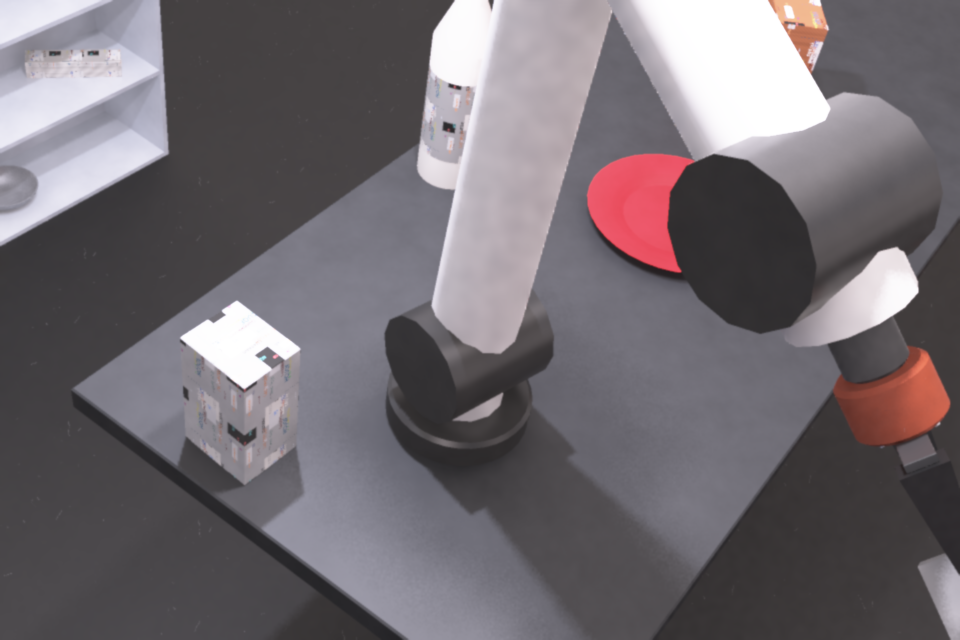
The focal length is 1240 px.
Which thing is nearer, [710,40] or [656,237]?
[710,40]

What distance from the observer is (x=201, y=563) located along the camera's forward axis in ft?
6.374

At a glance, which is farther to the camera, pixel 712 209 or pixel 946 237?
pixel 946 237

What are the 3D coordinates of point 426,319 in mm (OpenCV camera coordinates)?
(-48, 0, 1116)

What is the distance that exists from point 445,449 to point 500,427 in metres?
0.058

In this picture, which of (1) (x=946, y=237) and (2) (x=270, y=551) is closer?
(2) (x=270, y=551)

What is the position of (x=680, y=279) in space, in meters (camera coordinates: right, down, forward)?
(0.231, -0.047, 1.426)

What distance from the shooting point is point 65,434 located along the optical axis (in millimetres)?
2079

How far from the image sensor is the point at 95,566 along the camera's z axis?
191.4 cm

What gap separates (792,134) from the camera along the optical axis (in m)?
0.703

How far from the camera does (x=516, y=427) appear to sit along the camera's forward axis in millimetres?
1197

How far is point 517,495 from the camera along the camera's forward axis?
118.2 cm

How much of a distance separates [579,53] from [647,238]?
0.603 m

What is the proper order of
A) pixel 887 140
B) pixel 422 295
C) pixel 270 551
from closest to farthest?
pixel 887 140
pixel 270 551
pixel 422 295

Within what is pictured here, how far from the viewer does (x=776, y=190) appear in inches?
26.38

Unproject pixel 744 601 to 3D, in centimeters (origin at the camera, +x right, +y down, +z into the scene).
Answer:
(43.3, 46.1, 202.8)

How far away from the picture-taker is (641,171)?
1.539 m

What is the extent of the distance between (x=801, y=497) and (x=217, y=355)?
140.8cm

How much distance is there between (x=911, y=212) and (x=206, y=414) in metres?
0.660

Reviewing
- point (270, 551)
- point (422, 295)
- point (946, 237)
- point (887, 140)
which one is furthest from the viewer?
point (946, 237)

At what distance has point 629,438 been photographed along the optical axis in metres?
1.250

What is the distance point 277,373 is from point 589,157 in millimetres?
629

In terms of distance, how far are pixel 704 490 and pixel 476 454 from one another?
0.754 feet
